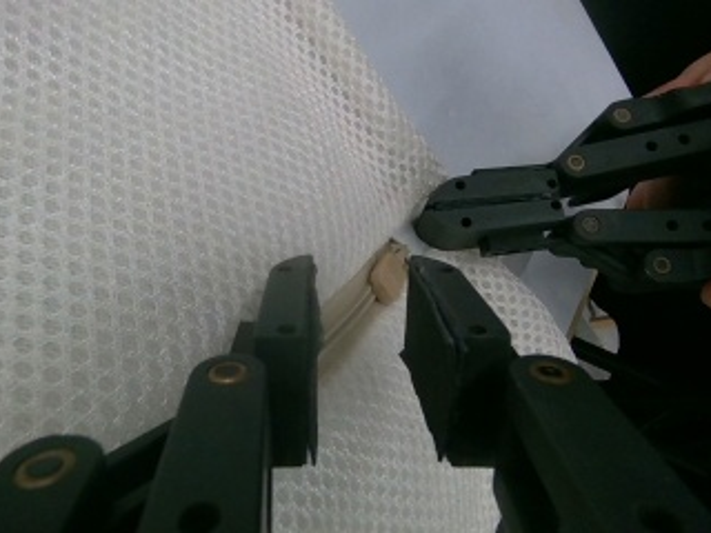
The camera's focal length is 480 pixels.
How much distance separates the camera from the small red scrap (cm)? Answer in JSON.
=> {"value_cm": null}
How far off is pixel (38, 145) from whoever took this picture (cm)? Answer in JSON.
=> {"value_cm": 9.7}
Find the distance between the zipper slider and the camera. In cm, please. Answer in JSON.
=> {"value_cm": 13.1}
